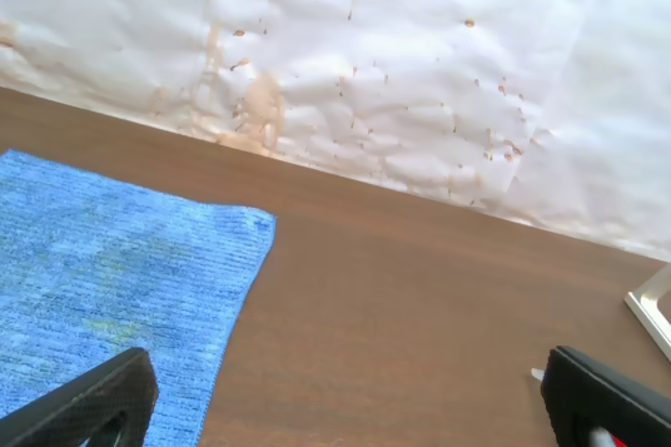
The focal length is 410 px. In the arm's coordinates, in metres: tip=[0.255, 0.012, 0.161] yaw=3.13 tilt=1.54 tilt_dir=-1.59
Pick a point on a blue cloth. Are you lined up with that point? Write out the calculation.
Blue cloth: pixel (102, 266)
Where the gripper would land if lowered vertically: below the picture
Offset right in the picture ≈ -0.168 m
Offset up in the picture ≈ 0.190 m
Picture right, in the arm's axes = (cos(yaw), sin(yaw)) = (cos(3.13), sin(3.13)) = (-1.000, 0.012)
Picture up, in the arm's axes = (-sin(yaw), cos(yaw)) = (-0.012, -1.000)
Move = offset right × picture right + offset up × picture up = -0.168 × (-1.000, 0.012) + 0.190 × (-0.012, -1.000) = (0.166, -0.192) m
New position = tip + move = (0.255, 0.012) + (0.166, -0.192) = (0.421, -0.180) m
Length of the move = √(0.166² + (-0.192)²) = 0.254 m
Lined up (within 0.02 m)? 0.254 ≥ 0.02, so no
